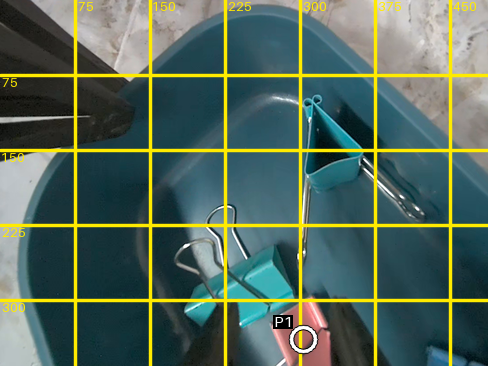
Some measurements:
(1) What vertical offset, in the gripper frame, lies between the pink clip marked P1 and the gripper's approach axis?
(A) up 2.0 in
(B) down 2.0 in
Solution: B
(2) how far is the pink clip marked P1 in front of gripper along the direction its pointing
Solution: 1.0 in
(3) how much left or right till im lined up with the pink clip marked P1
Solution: Right 0.3 in
